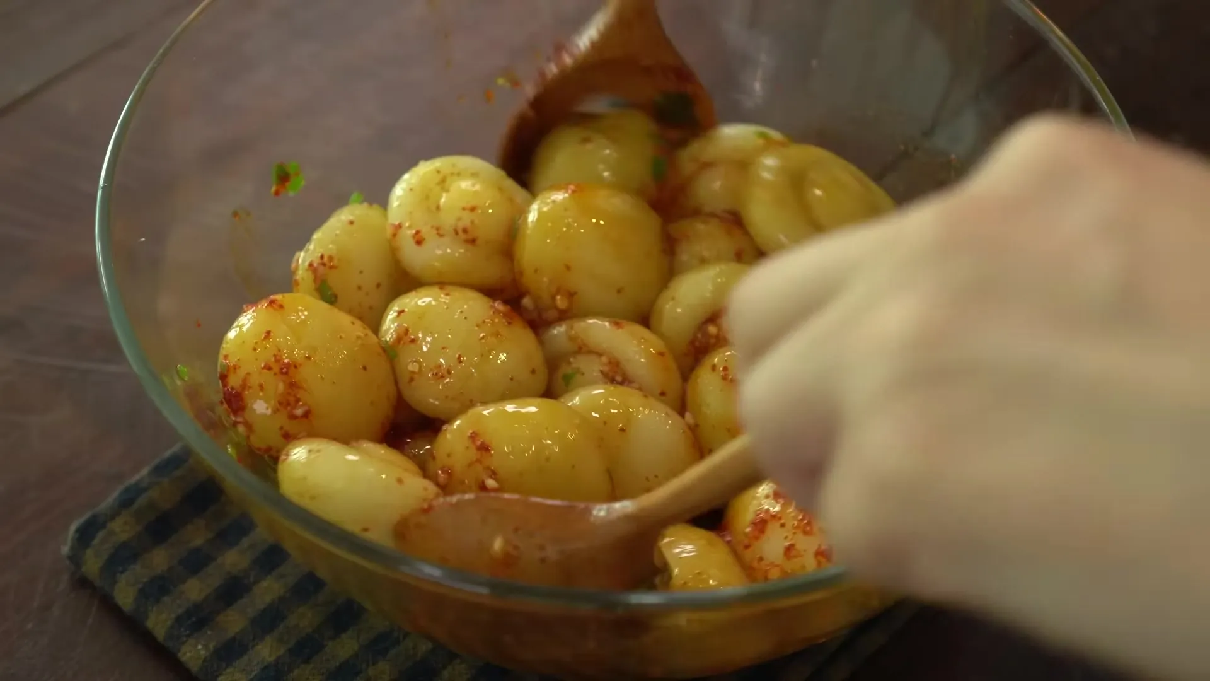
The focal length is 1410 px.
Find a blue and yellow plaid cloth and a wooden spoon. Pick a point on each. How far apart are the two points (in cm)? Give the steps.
Blue and yellow plaid cloth: at (288, 603), depth ≈ 36.3 cm
Wooden spoon: at (573, 527), depth ≈ 32.4 cm
Difference across the image ≈ 7.8 cm
Depth difference = 36.3 - 32.4 = 3.9 cm
Straight-line distance = sqrt(difference across the image^2 + depth difference^2) = sqrt(7.8^2 + 3.9^2) = 8.7 cm
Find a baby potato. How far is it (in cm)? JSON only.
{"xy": [523, 453], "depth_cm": 34.5}
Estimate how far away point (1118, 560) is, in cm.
18.6
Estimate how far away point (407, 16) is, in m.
0.475
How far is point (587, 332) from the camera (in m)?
0.401
